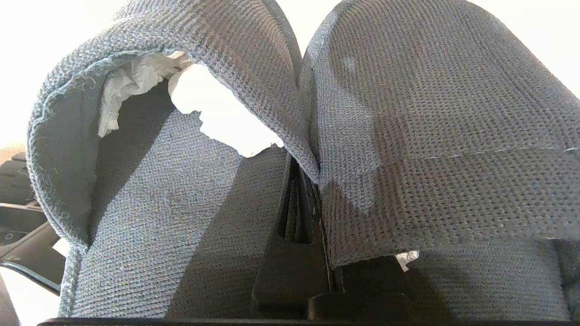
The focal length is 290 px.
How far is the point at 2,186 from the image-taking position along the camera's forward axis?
32.8 centimetres

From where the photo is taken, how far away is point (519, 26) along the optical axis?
0.368 meters

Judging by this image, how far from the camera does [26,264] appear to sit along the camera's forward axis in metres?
0.228

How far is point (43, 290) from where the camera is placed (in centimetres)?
22.8

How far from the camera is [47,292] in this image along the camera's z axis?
0.751ft

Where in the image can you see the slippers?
(430, 135)

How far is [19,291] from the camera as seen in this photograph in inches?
9.06

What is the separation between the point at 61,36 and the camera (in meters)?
0.388
